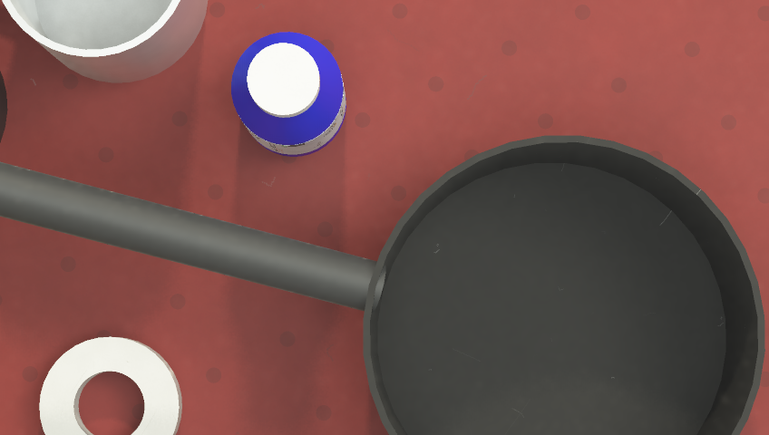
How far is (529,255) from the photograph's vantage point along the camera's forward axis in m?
1.244

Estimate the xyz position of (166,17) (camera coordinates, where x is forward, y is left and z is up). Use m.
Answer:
(1.141, 0.091, 0.084)

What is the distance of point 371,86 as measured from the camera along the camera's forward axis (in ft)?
4.109

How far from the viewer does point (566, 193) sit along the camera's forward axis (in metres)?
1.246

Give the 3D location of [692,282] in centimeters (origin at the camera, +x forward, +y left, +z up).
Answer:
(124.3, -14.0, -3.0)

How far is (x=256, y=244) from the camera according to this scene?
45.12 inches

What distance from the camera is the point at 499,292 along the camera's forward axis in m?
1.244

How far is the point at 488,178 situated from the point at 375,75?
0.230ft

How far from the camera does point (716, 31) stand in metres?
1.253

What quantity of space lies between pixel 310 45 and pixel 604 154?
137mm

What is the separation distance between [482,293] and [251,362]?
4.34 inches

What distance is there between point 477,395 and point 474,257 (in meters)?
0.063

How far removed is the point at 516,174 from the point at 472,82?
47 mm

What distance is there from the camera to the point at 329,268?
45.29 inches

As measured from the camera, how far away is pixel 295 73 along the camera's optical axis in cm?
113.2

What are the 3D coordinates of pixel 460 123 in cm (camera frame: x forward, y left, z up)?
(125.1, -3.5, 4.3)

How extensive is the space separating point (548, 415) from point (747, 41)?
195 millimetres

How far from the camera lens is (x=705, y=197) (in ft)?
3.787
